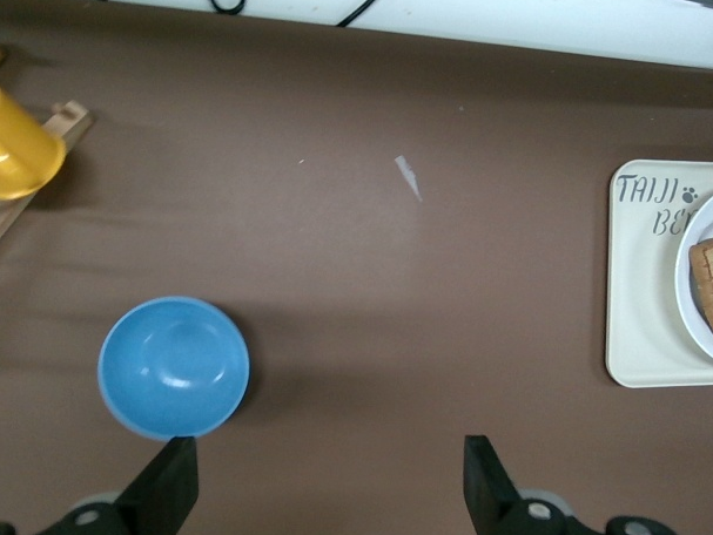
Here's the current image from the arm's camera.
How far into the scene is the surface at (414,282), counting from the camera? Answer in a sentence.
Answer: The camera is separated from the surface at (414,282) by 49.7 cm.
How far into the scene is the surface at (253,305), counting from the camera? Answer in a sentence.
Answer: The camera is separated from the surface at (253,305) by 47.9 cm.
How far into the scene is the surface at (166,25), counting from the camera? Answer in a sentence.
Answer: The camera is separated from the surface at (166,25) by 46.6 cm.
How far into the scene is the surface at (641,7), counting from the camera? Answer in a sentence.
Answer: The camera is separated from the surface at (641,7) by 47.2 cm.
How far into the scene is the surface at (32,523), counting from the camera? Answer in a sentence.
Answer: The camera is separated from the surface at (32,523) by 45.8 cm.
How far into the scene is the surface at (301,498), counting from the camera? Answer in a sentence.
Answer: The camera is separated from the surface at (301,498) by 48.7 cm.
